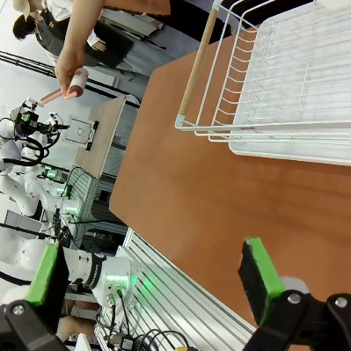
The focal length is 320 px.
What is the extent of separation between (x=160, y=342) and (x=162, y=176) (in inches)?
18.56

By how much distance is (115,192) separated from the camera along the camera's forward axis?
47.43 inches

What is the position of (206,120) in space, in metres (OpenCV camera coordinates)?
(0.077, -0.135, 0.783)

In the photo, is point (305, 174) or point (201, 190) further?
point (201, 190)

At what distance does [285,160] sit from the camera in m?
0.52

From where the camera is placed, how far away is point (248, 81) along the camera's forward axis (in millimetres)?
639

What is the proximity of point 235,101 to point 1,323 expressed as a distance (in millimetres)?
668

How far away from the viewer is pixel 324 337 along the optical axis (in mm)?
97

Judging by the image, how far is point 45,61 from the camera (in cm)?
320.4

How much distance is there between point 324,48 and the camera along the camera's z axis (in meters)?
0.49

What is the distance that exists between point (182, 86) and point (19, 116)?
2.165ft

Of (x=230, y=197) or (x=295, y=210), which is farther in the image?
(x=230, y=197)

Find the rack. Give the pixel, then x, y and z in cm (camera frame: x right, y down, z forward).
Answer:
[333, 153], at (23.2, -3.2, 43.0)

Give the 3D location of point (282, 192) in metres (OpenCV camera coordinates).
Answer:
(0.174, 0.027, 0.501)

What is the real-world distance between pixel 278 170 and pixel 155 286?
1.868ft

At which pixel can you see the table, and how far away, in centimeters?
(244,218), 56.1 centimeters

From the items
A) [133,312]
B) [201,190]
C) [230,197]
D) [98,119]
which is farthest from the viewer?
[98,119]

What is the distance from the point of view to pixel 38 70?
3157 millimetres

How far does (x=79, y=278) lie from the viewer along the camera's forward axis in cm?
98.7
